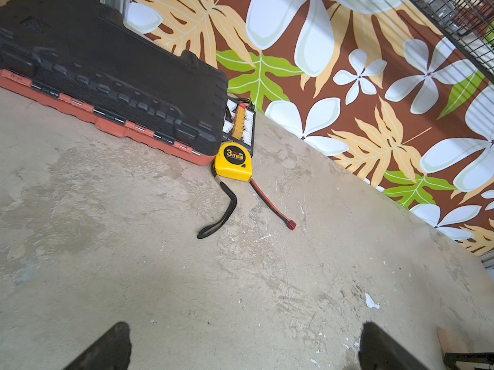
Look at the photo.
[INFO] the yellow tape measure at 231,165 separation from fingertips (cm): 27.0
